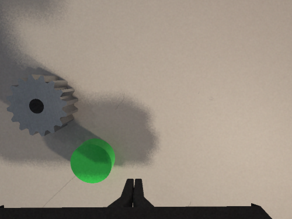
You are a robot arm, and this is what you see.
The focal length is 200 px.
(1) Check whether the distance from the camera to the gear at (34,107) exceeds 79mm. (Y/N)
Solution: Y.
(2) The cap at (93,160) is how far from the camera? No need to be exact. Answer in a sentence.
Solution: It's about 166mm away.
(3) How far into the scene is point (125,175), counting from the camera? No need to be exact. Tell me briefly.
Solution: About 184mm.
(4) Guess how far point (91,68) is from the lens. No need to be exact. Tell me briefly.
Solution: Approximately 170mm.
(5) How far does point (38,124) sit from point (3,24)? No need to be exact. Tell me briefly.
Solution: ~89mm
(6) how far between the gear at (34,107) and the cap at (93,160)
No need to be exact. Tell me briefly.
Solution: Estimated: 64mm.
